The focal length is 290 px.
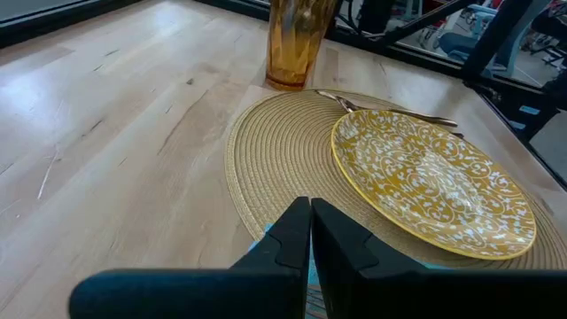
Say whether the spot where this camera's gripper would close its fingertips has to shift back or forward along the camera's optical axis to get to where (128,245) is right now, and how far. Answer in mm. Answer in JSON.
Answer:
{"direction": "forward", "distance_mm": 76}

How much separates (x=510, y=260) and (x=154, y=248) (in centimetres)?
29.7

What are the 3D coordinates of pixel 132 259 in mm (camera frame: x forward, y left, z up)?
(179, 97, -61)

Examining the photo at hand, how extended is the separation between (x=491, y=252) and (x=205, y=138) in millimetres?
274

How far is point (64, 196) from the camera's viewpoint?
20.3 cm

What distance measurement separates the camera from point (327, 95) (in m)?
0.42

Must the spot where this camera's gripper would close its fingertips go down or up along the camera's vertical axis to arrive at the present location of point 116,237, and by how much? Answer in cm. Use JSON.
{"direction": "down", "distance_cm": 3.1}

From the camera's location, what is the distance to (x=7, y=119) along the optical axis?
0.25m

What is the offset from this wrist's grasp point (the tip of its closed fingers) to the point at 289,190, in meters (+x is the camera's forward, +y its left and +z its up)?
(0.149, 0.007, -0.006)

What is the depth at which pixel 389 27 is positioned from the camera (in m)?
0.69

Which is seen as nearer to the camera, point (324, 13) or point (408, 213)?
point (408, 213)

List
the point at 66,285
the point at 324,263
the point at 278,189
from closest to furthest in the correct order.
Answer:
the point at 324,263
the point at 66,285
the point at 278,189

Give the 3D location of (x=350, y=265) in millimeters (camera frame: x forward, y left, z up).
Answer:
(63, -14, -23)

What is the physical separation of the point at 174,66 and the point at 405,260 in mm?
401

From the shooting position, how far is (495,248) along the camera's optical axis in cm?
24.3

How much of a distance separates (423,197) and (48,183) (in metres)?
0.32

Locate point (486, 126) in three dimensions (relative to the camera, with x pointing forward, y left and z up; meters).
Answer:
(0.488, -0.345, 0.061)

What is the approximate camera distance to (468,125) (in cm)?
47.1

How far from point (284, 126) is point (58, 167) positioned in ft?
0.71

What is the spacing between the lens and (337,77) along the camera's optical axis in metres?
0.49

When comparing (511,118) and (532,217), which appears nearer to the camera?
(532,217)

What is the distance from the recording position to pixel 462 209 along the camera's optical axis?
0.29m

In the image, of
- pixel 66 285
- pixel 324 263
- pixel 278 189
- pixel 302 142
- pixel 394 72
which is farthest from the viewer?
pixel 394 72

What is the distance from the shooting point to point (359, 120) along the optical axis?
35.6cm

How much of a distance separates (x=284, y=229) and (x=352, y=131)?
27.9cm

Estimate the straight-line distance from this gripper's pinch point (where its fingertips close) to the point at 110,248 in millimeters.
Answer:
146
